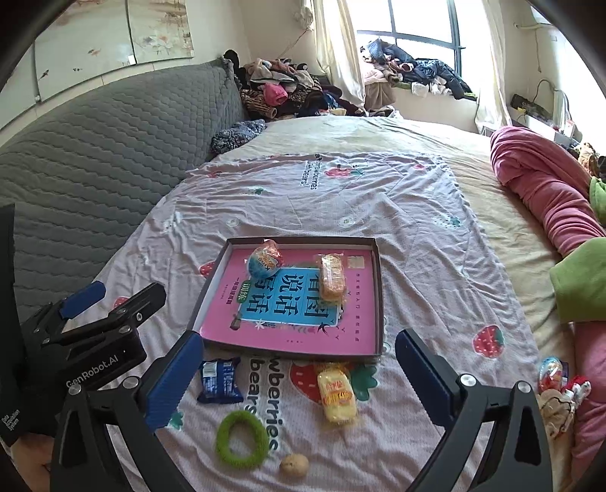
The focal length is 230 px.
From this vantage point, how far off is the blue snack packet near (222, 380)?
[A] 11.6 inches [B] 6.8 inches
A
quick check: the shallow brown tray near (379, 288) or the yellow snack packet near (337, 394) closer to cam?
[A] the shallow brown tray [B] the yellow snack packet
B
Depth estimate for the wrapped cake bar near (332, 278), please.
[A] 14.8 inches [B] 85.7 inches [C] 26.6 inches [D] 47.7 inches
A
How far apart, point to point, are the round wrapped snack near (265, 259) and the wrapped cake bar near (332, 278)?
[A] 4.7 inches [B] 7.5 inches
A
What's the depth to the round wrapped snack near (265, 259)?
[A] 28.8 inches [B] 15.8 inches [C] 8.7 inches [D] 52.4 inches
B
